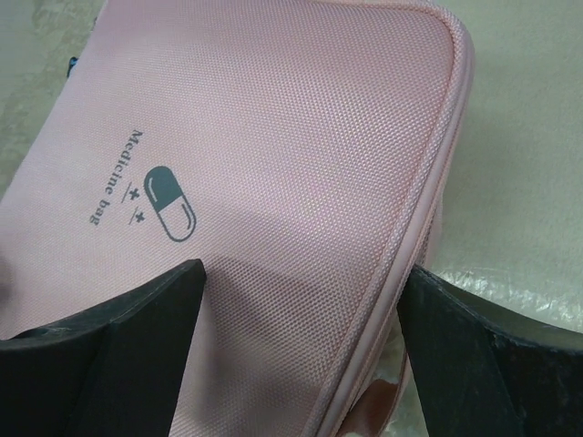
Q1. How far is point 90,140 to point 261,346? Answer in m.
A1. 0.142 meters

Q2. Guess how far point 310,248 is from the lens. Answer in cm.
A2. 13.4 centimeters

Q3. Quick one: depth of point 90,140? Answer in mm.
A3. 188 millimeters

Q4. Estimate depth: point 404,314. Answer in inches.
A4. 5.2 inches

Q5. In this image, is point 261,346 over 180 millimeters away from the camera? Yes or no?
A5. No

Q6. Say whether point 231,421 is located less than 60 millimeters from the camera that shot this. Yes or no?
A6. No

